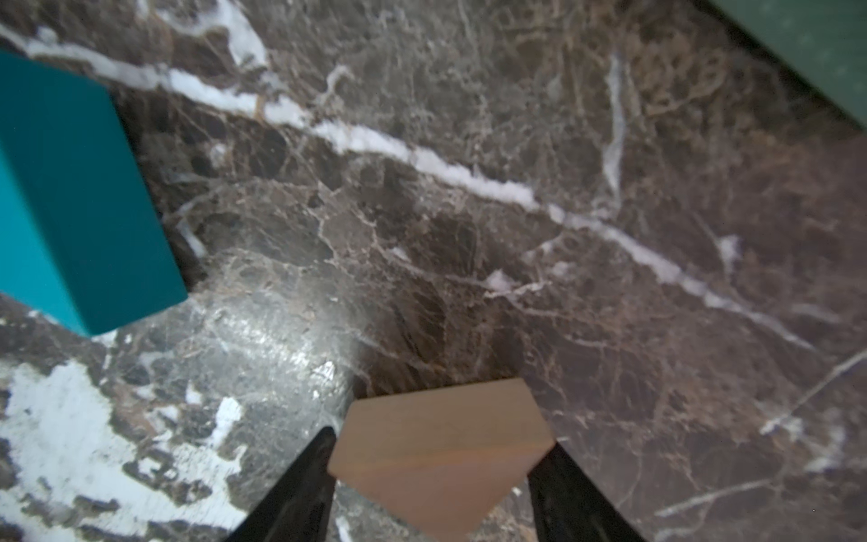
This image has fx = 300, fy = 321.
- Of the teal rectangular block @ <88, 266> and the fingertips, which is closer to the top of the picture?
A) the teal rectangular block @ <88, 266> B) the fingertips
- A
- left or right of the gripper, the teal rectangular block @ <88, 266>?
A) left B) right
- A
